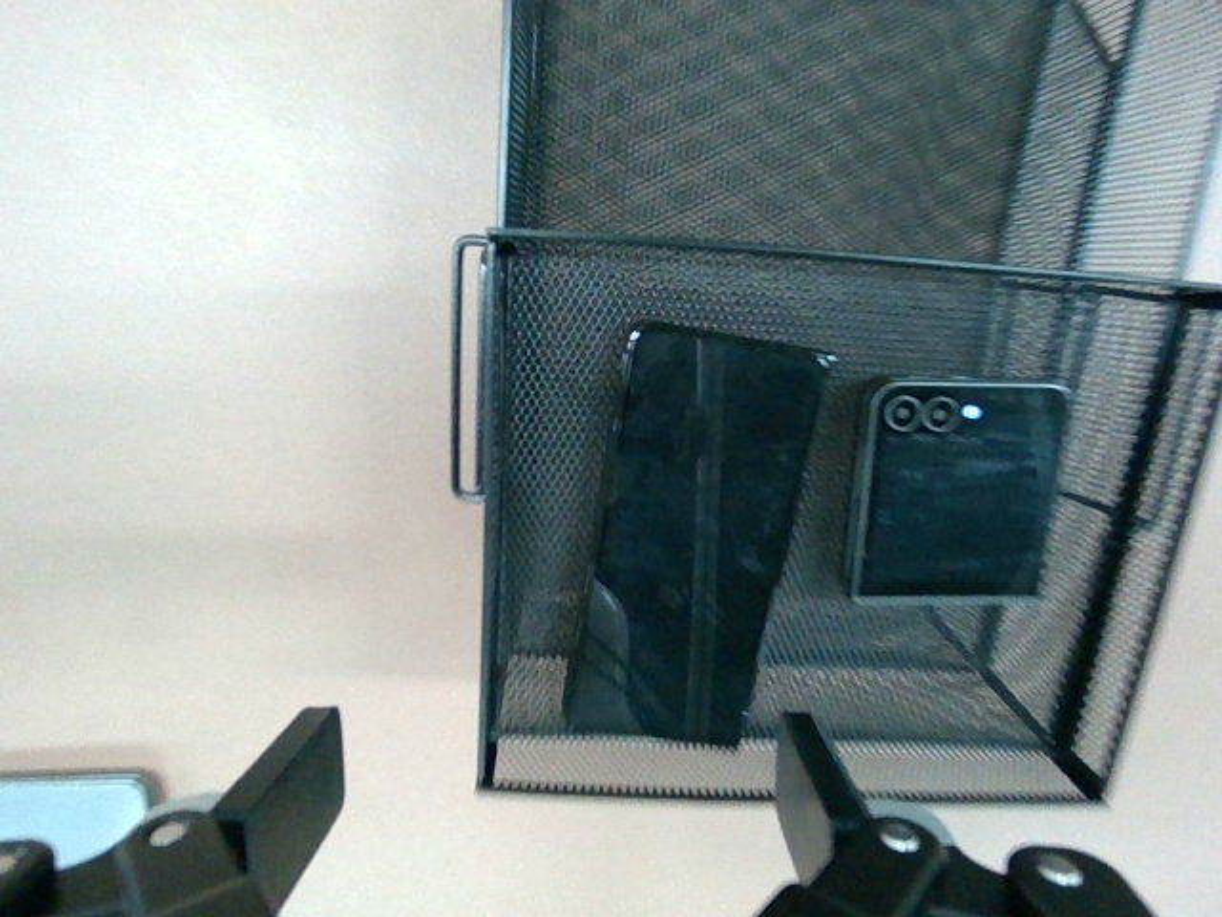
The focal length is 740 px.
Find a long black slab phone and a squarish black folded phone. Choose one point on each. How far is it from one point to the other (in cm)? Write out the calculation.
Long black slab phone: pixel (695, 537), depth ~ 26.2 cm
Squarish black folded phone: pixel (953, 493), depth ~ 26.0 cm
Gap in the image plane ~ 9.2 cm
Depth gap = 26.2 - 26.0 = 0.2 cm
Total distance = sqrt(gap in the image plane**2 + depth gap**2) = sqrt(9.2**2 + 0.2**2) = 9.2 cm
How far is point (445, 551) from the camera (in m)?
0.408
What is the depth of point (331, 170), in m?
0.355
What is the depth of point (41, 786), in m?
0.426
